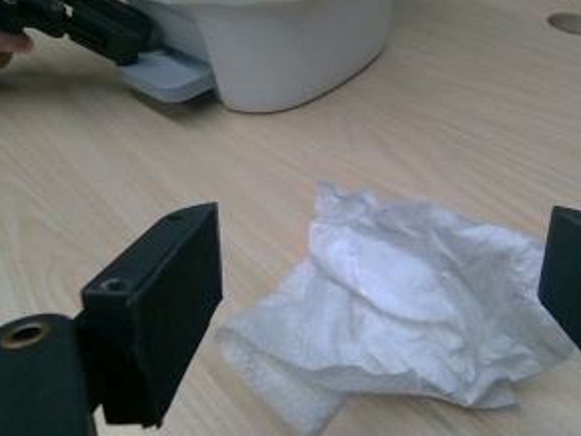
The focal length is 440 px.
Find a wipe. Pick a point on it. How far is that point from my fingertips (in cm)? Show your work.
Where the fingertips would meet: at (372, 221), depth ≈ 11.2 cm
Wipe: at (405, 313), depth ≈ 16.2 cm
Ahead = object depth − fingertip depth = 16.2 − 11.2 = 5.0 cm
Right of the fingertips ≈ 1.6 cm
Down from the fingertips ≈ 3.7 cm
Distance = √(ahead² + right² + down²) = √(5.0² + 1.6² + 3.7²) = 6.4 cm
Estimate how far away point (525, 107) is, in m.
0.304
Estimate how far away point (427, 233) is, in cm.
16.0
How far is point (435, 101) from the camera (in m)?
0.310
